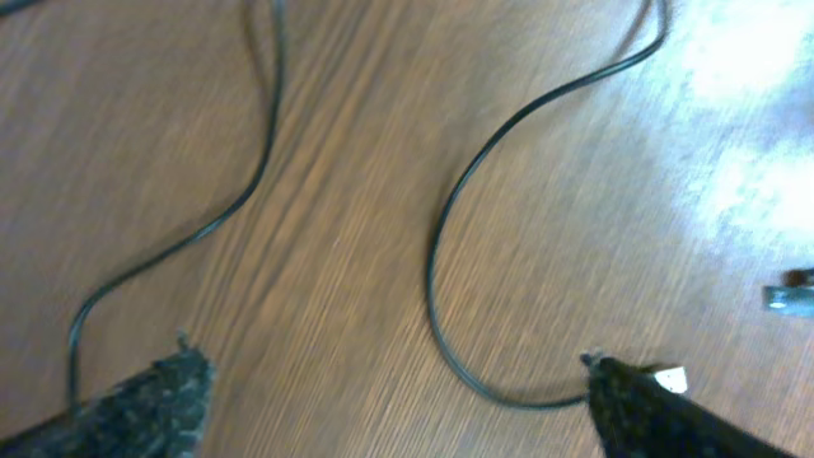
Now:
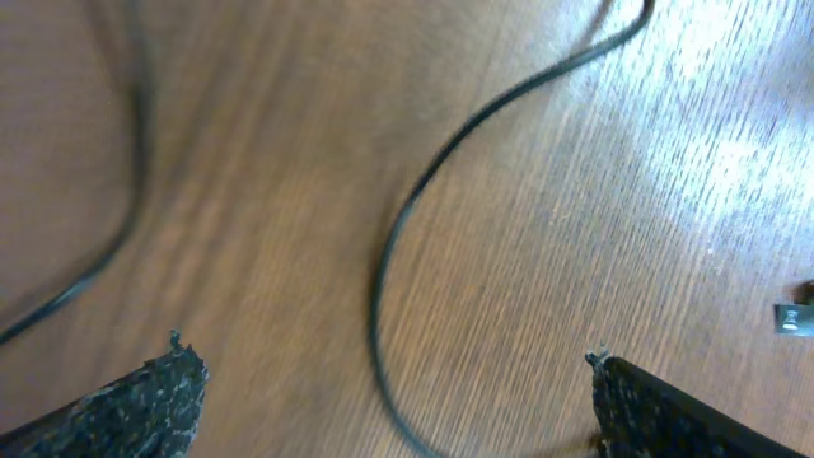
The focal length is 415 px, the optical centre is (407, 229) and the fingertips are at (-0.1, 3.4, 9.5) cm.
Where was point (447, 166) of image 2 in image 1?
[495, 151]
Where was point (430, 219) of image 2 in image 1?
[479, 192]
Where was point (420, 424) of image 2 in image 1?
[459, 350]
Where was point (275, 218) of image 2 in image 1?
[362, 183]
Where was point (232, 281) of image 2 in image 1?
[326, 228]
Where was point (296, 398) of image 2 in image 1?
[366, 320]
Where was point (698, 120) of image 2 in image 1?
[705, 129]
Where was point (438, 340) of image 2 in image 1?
[478, 286]
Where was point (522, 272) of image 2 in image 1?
[548, 240]
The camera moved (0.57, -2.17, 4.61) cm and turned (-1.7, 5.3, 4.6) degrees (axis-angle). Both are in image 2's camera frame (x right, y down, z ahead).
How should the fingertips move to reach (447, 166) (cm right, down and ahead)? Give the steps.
Same point in image 1: (495, 151)
Lens distortion: small
Corrected for the turn = (495, 151) rotated by (1.7, -5.3, -4.6) degrees = (449, 134)
Parallax in y = 134 - 166 = -32 px
Pixels from centre = 134 - 229 = -95 px
Depth = (focal length * move down - pixels from centre * move ahead) / parallax = (415 * (-2.17) - (-95) * 4.61) / (-32) = (-900.55 - (-437.95)) / (-32) = -462.6 / (-32) = 14.5 cm
Right of the camera = (x - centre x) * depth / focal length = (447 - 407) * 14.5 / 415 = 1.4 cm
Down from the camera = (y - centre y) * depth / focal length = (166 - 229) * 14.5 / 415 = -2.2 cm
Offset = (right, down, depth) - fingertips = (1.4, -2.2, 14.5) - (-0.1, 3.4, 9.5) = (1.5, -5.6, 5.0) cm
Is that point where the fingertips would close? no
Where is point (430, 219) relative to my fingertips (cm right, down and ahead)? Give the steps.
Same point in image 1: (479, 192)
Lens distortion: small
Corrected for the turn = (479, 192) rotated by (1.7, -5.3, -4.6) degrees = (437, 176)
Parallax in y = 176 - 219 = -43 px
Pixels from centre = 176 - 229 = -53 px
Depth = (focal length * move down - pixels from centre * move ahead) / parallax = (415 * (-2.17) - (-53) * 4.61) / (-43) = (-900.55 - (-244.33)) / (-43) = -656.22 / (-43) = 15.3 cm
Right of the camera = (x - centre x) * depth / focal length = (430 - 407) * 15.3 / 415 = 0.8 cm
Down from the camera = (y - centre y) * depth / focal length = (219 - 229) * 15.3 / 415 = -0.4 cm
Offset = (right, down, depth) - fingertips = (0.8, -0.4, 15.3) - (-0.1, 3.4, 9.5) = (0.9, -3.8, 5.8) cm
Is that point where the fingertips would close? no
